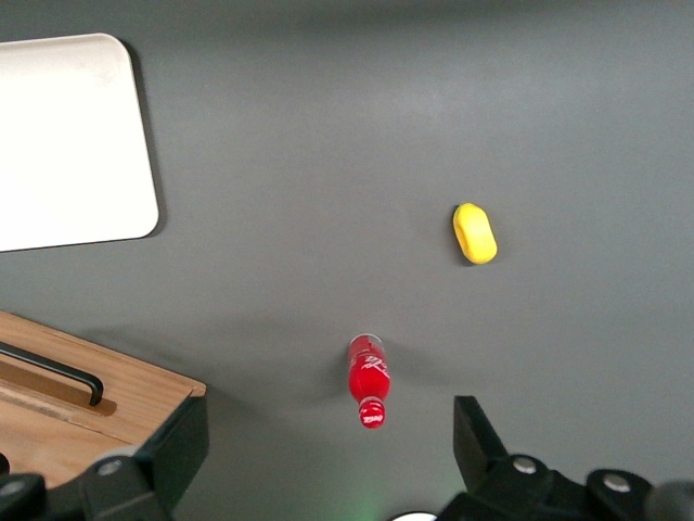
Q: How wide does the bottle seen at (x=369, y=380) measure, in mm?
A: 53 mm
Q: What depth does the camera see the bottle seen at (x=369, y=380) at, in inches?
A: 20.0 in
